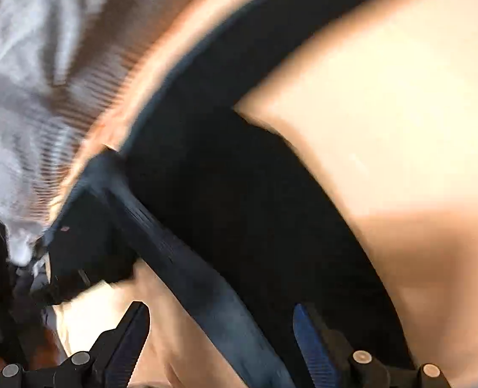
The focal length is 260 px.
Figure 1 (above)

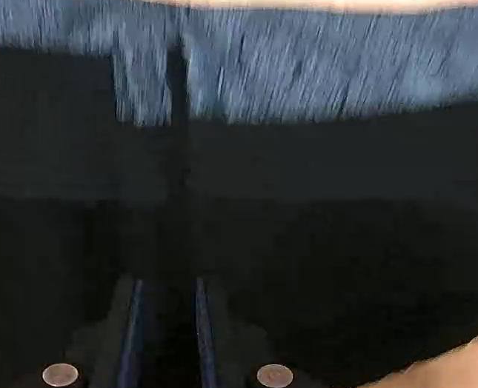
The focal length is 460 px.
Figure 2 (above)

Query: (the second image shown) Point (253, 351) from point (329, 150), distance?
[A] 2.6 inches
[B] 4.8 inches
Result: B
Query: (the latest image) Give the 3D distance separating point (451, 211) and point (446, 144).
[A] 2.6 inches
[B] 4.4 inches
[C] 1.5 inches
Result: C
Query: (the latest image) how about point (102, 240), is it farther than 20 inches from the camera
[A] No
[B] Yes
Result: A
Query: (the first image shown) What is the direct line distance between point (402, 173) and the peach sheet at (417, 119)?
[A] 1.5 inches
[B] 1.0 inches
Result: A
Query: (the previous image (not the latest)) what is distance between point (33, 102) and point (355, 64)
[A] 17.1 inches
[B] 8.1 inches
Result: A
